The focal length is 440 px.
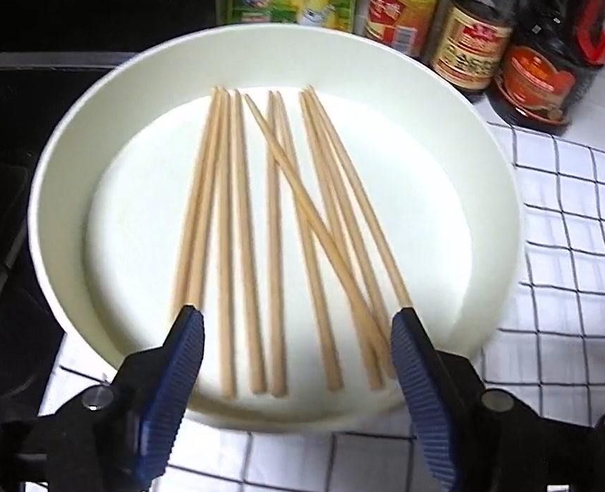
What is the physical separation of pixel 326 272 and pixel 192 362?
0.164 meters

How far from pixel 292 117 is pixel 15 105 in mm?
294

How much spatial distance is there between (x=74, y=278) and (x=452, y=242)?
0.800 ft

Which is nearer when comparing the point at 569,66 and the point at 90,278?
the point at 90,278

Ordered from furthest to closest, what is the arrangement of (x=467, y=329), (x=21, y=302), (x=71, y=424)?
(x=21, y=302), (x=467, y=329), (x=71, y=424)

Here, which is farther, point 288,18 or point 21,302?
point 288,18

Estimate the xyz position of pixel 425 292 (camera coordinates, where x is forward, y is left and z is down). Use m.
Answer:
(0.264, -0.077, 0.030)

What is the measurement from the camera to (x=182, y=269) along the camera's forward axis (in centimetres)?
25.2

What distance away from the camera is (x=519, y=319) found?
28.2 cm

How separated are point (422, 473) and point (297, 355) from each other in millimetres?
106

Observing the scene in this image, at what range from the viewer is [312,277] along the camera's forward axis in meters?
0.259

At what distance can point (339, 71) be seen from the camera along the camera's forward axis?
1.076 ft

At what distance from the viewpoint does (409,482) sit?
8.74 inches

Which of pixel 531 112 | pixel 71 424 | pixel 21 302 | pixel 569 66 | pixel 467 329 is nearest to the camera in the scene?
pixel 71 424

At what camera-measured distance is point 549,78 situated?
0.326 m

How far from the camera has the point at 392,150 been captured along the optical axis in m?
0.322

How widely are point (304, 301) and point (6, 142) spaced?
1.037ft

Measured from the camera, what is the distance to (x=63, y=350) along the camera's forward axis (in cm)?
24.2

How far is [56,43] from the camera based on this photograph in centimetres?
38.0

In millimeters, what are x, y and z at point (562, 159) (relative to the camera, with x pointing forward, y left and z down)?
(350, -247, -77)

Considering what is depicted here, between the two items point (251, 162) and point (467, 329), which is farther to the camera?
point (251, 162)

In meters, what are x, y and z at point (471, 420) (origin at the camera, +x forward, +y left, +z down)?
(0.074, -0.032, 0.034)

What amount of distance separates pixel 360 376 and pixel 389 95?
215 mm
